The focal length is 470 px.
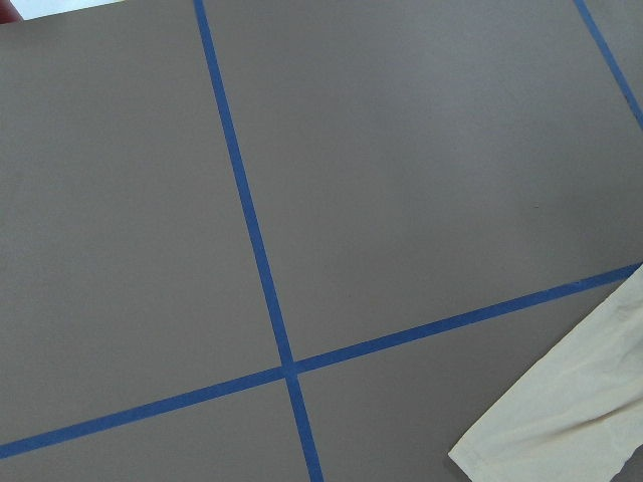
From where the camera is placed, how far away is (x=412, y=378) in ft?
1.27

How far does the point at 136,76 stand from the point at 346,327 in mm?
314

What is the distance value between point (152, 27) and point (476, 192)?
361 millimetres

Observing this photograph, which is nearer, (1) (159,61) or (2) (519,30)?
(1) (159,61)

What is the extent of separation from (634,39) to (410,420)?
463 millimetres

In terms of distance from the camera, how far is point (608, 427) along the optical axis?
37.9cm

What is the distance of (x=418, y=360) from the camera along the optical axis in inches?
15.41

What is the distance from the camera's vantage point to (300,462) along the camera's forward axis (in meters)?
0.36

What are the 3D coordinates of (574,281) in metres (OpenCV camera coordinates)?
(0.226, 0.034, 0.418)

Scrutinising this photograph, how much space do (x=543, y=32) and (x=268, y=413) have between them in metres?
0.47

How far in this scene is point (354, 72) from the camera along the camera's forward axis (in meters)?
0.47

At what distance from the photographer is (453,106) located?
0.46 m

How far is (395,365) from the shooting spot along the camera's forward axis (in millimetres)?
389

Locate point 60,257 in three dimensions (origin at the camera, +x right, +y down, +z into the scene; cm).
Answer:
(-22.4, 1.2, 40.1)

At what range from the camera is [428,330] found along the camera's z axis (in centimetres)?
39.9

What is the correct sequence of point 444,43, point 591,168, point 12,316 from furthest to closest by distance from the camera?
point 444,43 > point 591,168 > point 12,316

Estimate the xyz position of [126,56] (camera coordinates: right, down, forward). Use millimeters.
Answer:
(-193, -185, 460)

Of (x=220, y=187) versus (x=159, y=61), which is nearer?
(x=220, y=187)

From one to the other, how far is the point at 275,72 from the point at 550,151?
0.28 meters

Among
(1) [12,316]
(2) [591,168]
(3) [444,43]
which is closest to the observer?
(1) [12,316]

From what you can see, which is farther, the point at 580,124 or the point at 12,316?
the point at 580,124

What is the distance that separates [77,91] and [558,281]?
1.576 ft

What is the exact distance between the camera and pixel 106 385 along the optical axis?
374 mm
